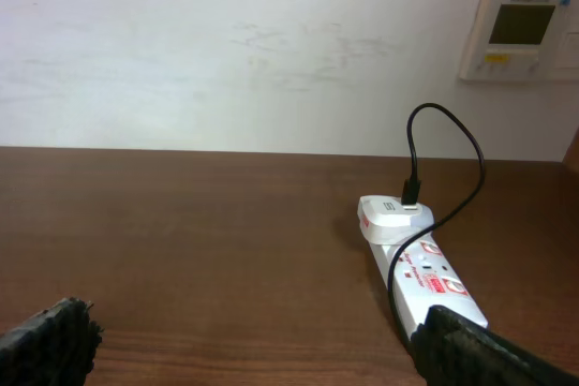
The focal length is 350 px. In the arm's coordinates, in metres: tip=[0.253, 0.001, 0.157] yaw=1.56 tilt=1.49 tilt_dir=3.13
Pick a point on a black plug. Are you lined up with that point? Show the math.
Black plug: pixel (411, 195)
Where the gripper would land if lowered straight down: below the picture
Gap right in the picture ~ 0.159 m
Gap up in the picture ~ 0.249 m
Picture right, in the arm's axes = (cos(yaw), sin(yaw)) = (cos(1.56), sin(1.56)) = (0.011, 1.000)
Picture up, in the arm's axes = (-sin(yaw), cos(yaw)) = (-1.000, 0.011)
Move = gap right * picture right + gap up * picture up = 0.159 * (0.011, 1.000) + 0.249 * (-1.000, 0.011) = (-0.247, 0.162) m
Goal = tip + move = (0.253, 0.001) + (-0.247, 0.162) = (0.006, 0.163) m
Distance to move = sqrt((-0.247)**2 + 0.162**2) = 0.295 m
Lined up (within 0.02 m)? 0.295 >= 0.02, so no
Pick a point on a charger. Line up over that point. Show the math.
Charger: pixel (387, 220)
Where the gripper would land if lowered straight down: below the picture
Gap right in the picture ~ 0.131 m
Gap up in the picture ~ 0.225 m
Picture right, in the arm's axes = (cos(yaw), sin(yaw)) = (cos(1.56), sin(1.56)) = (0.011, 1.000)
Picture up, in the arm's axes = (-sin(yaw), cos(yaw)) = (-1.000, 0.011)
Move = gap right * picture right + gap up * picture up = 0.131 * (0.011, 1.000) + 0.225 * (-1.000, 0.011) = (-0.224, 0.133) m
Goal = tip + move = (0.253, 0.001) + (-0.224, 0.133) = (0.029, 0.134) m
Distance to move = sqrt((-0.224)**2 + 0.133**2) = 0.261 m
Lined up before moving (within 0.02 m)? 0.261 >= 0.02, so no
